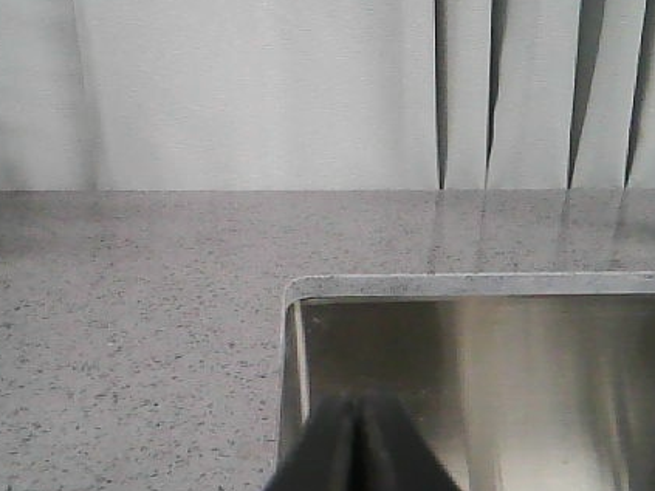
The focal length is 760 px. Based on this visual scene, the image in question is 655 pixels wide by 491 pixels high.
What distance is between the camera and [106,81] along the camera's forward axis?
2.012ft

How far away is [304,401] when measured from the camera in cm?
42.9

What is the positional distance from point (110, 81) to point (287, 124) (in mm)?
141

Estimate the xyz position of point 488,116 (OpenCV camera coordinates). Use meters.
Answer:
(0.133, -0.106, 0.632)

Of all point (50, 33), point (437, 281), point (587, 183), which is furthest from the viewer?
point (587, 183)

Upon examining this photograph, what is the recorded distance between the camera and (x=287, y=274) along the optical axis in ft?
1.609

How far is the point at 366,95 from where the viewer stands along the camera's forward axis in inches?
24.51

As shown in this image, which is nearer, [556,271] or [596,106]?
[556,271]

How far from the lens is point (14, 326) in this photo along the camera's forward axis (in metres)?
0.424

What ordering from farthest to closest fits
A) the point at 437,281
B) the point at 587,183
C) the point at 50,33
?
the point at 587,183 > the point at 50,33 > the point at 437,281

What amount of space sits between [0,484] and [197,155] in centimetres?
37.9

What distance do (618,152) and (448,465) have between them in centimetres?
30.3

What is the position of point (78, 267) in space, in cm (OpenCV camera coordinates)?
(-15.9, 1.4, 50.0)

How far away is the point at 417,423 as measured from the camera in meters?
0.508

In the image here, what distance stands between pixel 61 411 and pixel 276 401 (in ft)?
0.311

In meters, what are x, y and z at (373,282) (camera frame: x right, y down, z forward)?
(0.030, 0.024, 0.487)

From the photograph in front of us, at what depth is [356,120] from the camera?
630 millimetres

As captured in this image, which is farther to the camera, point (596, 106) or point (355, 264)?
point (596, 106)

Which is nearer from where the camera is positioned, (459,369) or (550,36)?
(459,369)

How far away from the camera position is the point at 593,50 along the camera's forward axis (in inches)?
23.92

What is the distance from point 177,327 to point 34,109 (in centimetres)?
28.8

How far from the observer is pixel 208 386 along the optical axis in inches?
14.43

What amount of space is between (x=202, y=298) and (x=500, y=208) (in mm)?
263
